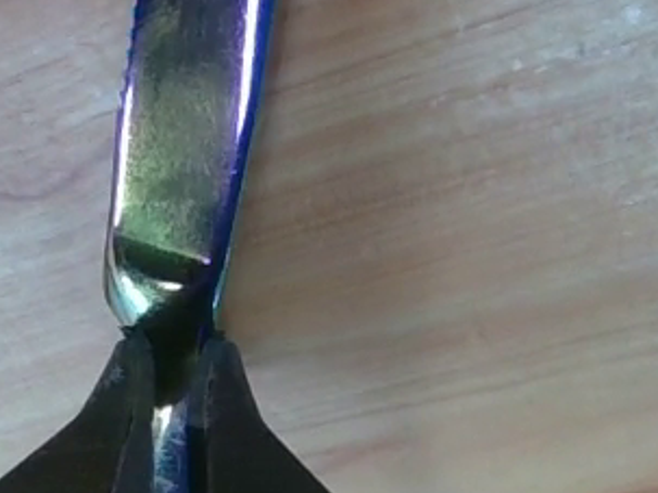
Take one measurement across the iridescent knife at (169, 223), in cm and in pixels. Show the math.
Actual span ≈ 1.8 cm
Endpoints: (110, 215), (231, 233)
Span in pixels = √((231 - 110)² + (233 - 215)²) = 122 px
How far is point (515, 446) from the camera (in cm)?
15.2
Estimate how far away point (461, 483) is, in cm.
15.7
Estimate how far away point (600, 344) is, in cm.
14.1
